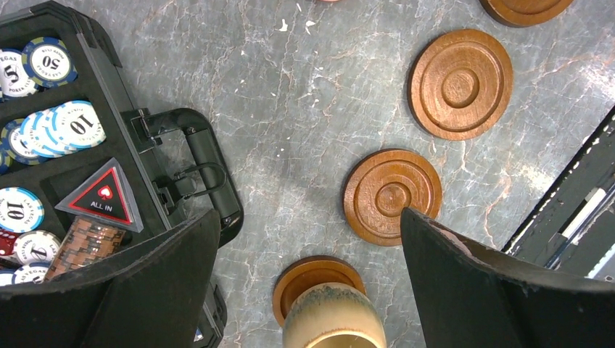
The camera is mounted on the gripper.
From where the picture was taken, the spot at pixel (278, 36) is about 11.8 in away.
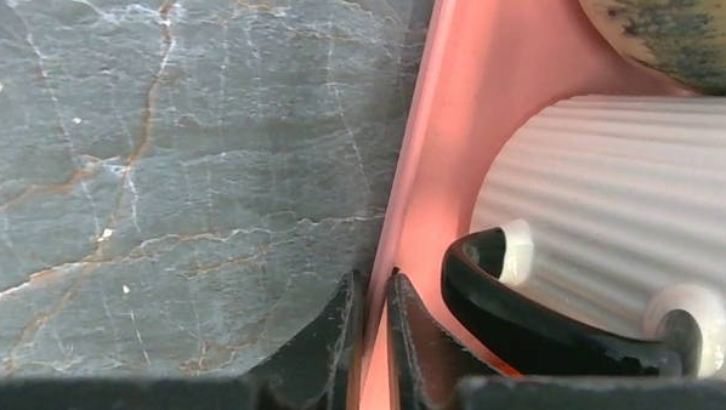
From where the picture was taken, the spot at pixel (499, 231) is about 5.1 in away.
